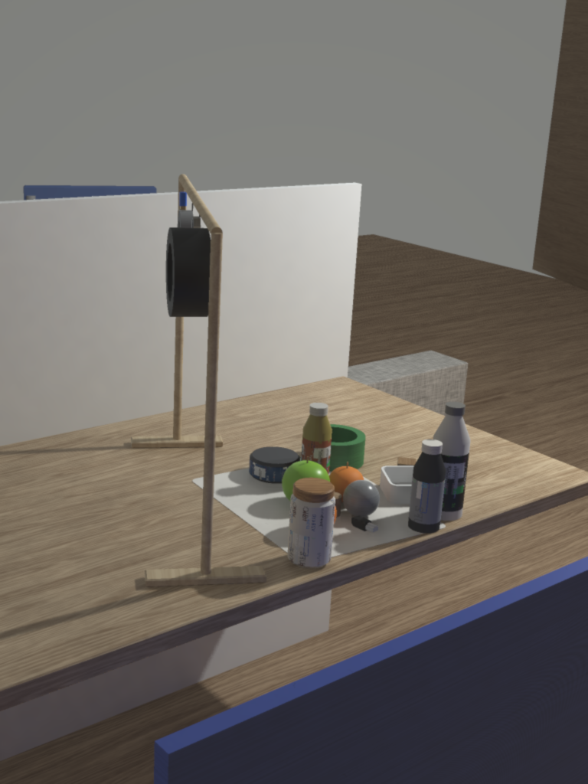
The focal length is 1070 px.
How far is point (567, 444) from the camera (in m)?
3.859
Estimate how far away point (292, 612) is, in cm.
245.0
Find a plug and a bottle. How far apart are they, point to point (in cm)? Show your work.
Plug: at (364, 524), depth ≈ 159.9 cm
Bottle: at (427, 488), depth ≈ 158.6 cm
Gap in the image plane ≈ 10.8 cm
Depth gap = 159.9 - 158.6 = 1.3 cm
Distance = √(gap in the image plane² + depth gap²) = √(10.8² + 1.3²) = 10.9 cm
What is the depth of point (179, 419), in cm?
187.8
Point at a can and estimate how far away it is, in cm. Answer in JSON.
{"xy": [271, 463], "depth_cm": 174.6}
